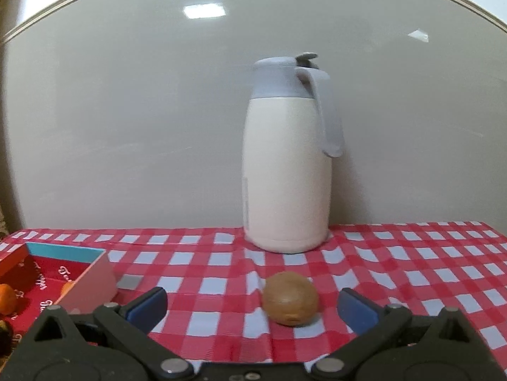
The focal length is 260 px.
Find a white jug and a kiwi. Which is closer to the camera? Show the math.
White jug: pixel (286, 157), depth ≈ 30.4 cm
Kiwi: pixel (290, 303), depth ≈ 22.0 cm
Compare the depths: 22.0 < 30.4
Closer to the camera: kiwi
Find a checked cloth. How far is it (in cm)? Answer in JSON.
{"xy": [419, 263], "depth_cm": 31.1}
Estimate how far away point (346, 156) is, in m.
0.431
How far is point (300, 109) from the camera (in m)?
0.284
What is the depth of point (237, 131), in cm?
42.3
